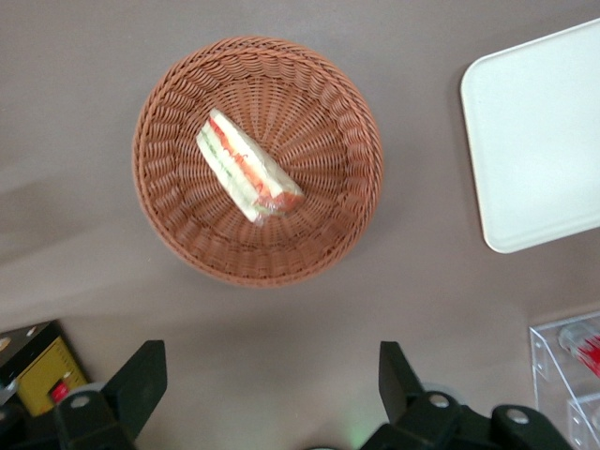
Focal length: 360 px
Q: Along the viewing direction, how far away is the sandwich at <247, 169>?
A: 14.9 inches
Q: Along the viewing direction, how far away is the round reddish-brown wicker basket at <319, 234>?
A: 19.3 inches
Q: Along the viewing direction, how far away is the cream tray at <545, 141>?
A: 18.7 inches
Q: Along the viewing direction, how far away is pixel <497, 278>?
A: 21.3 inches
